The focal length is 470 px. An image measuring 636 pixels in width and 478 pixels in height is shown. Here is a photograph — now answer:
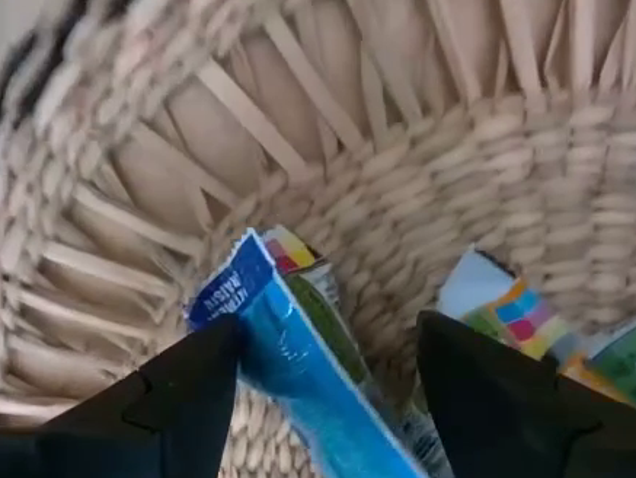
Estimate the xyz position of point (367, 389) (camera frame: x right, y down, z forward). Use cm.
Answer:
(1.0, 3.0, 9.5)

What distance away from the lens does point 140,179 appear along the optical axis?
10.8 centimetres

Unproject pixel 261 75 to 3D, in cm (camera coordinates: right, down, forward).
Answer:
(-1.3, -3.7, 10.6)

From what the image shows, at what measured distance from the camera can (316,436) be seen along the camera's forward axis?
0.097 meters

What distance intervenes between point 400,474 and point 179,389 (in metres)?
0.052

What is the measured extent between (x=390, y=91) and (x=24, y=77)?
3.24 inches

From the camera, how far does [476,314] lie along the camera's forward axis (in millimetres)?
120

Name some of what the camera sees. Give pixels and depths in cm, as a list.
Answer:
- blue granola bar [301,369]: 9.3 cm

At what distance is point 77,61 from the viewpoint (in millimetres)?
97

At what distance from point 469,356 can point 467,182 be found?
0.051 metres

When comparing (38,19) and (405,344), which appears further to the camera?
(405,344)

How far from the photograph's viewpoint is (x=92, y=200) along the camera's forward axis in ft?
0.349

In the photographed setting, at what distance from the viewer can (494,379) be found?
2.95 inches

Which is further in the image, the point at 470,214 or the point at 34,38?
the point at 470,214

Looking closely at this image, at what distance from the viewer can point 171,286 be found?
11.5cm

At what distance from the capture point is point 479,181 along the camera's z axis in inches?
4.74

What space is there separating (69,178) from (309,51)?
0.204 feet
